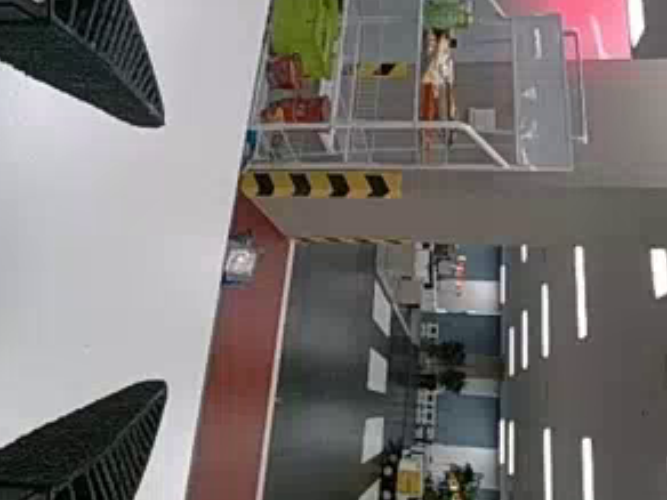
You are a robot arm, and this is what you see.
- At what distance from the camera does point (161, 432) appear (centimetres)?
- 44.4 centimetres
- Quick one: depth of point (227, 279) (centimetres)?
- 224.9 centimetres
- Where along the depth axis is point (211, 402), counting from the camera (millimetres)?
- 2346 millimetres
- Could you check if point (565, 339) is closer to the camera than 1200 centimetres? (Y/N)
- Y
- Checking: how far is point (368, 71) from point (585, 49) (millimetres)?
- 1074 millimetres
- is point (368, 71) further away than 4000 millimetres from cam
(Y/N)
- N
